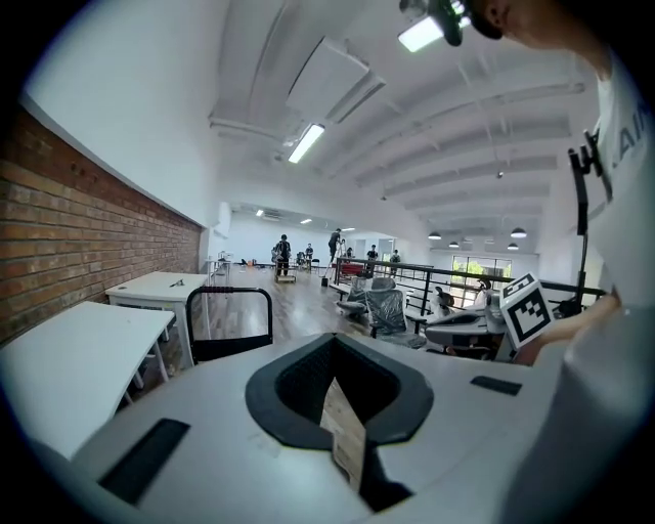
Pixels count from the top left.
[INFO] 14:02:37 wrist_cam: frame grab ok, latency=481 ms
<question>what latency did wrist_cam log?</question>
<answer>The wrist_cam line logged a latency of 481 ms.</answer>
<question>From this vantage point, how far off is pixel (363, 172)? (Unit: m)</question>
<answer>4.2</answer>
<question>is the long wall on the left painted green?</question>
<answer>No, it's reddish-brown brick with white above it.</answer>
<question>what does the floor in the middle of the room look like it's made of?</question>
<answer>It looks like wood or wood-effect planks.</answer>
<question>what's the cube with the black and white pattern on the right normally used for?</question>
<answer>It's a fiducial marker, normally used so cameras can track position and orientation.</answer>
